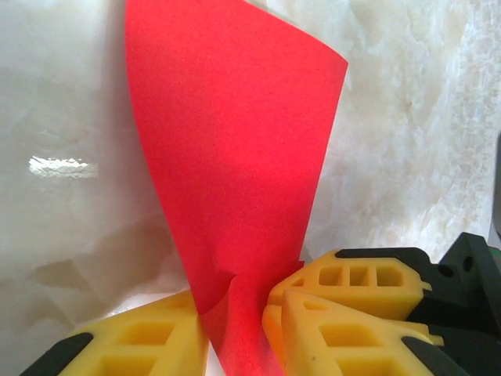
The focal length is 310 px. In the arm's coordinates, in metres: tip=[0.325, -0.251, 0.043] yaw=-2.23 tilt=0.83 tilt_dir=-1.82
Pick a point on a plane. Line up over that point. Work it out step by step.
Plane: at (235, 157)
Spot straight below the gripper: (220, 288)
Gap right in the image ≈ 0.018 m
Gap up in the image ≈ 0.043 m
Image right, in the arm's axes = (cos(yaw), sin(yaw)) = (cos(-2.23), sin(-2.23)) = (-0.612, -0.790)
Image up, in the arm's axes = (-sin(yaw), cos(yaw)) = (0.790, -0.612)
Move = gap right * image right + gap up * image up = 0.018 * (-0.612, -0.790) + 0.043 * (0.790, -0.612) = (0.023, -0.041) m
New position = tip + move = (0.325, -0.251) + (0.023, -0.041) = (0.348, -0.292) m
Length of the move = sqrt(0.023^2 + (-0.041)^2) = 0.047 m
Lined up before the move (within 0.02 m)? 0.047 >= 0.02, so no
